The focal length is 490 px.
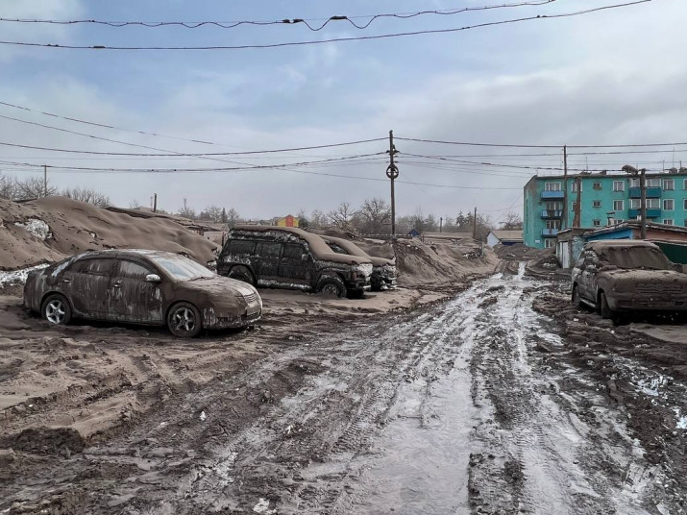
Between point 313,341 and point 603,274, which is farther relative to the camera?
point 603,274

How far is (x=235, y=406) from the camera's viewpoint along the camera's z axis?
195 inches

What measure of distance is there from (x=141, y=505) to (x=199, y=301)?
5436 mm

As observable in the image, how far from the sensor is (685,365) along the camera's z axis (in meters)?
6.61

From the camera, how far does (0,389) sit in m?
5.03

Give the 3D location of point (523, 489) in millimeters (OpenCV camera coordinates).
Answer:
(1211, 1567, 3314)

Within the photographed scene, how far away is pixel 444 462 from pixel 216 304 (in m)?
5.47

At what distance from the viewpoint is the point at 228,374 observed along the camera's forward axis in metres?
6.17

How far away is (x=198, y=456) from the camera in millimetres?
3762

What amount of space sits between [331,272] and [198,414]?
922cm

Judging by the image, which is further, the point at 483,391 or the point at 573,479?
the point at 483,391

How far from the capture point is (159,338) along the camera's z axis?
8.11 m

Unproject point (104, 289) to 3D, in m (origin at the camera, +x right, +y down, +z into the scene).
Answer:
(-4.26, 0.57, 8.60)

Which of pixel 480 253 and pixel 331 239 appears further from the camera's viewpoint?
pixel 480 253

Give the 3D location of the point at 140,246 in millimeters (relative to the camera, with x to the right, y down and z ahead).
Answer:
(-6806, -368, 16233)

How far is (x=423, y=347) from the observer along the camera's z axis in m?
8.21

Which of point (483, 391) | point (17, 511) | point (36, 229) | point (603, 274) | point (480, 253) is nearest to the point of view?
point (17, 511)

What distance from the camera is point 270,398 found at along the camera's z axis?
525 cm

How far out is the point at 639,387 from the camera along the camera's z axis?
5722mm

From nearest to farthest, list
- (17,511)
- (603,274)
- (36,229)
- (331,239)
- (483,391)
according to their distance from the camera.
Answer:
(17,511) < (483,391) < (603,274) < (36,229) < (331,239)

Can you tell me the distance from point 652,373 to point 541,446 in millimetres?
3292

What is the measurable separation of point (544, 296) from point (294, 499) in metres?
16.0

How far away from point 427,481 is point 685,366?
503 centimetres
